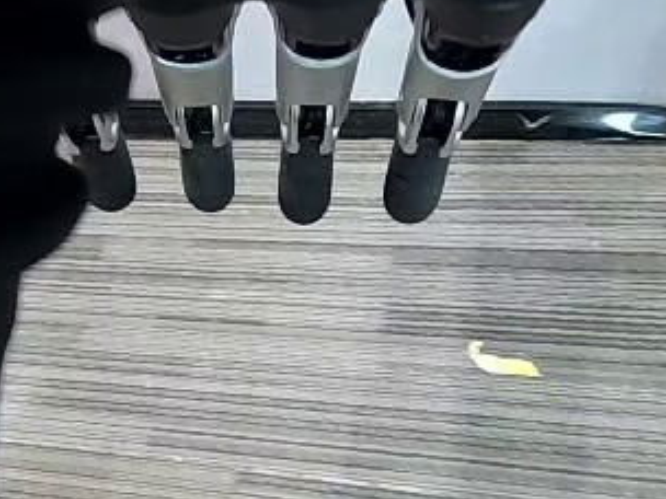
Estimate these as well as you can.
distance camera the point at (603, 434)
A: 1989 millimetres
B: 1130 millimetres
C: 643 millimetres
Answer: C
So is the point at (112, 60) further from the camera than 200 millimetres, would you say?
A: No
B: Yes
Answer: A
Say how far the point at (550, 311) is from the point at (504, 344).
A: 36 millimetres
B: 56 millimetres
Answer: B
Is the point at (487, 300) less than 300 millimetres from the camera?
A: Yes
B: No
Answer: B
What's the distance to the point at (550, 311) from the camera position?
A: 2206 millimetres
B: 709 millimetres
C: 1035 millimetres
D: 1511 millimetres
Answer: B
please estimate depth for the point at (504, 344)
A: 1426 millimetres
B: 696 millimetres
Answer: B
